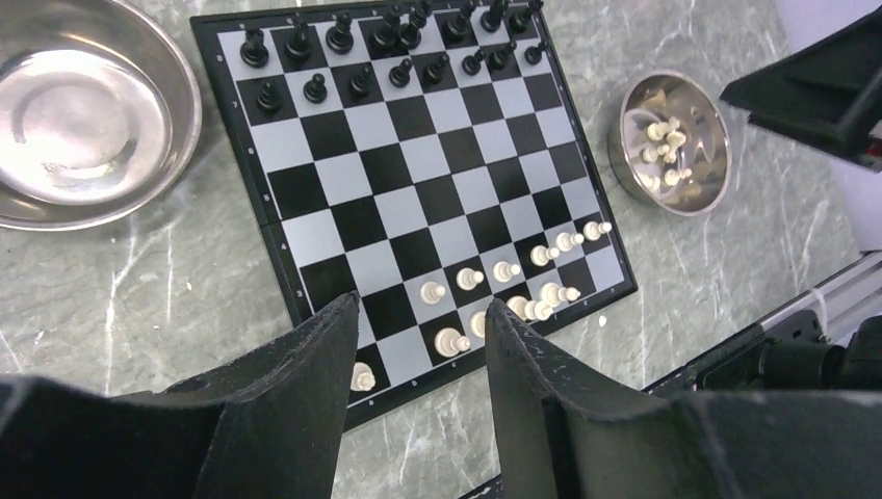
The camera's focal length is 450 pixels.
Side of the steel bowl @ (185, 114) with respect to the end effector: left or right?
left
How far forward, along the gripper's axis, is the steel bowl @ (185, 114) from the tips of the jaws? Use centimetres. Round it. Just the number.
15
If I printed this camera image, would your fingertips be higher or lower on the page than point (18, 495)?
higher
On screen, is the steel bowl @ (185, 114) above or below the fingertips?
above
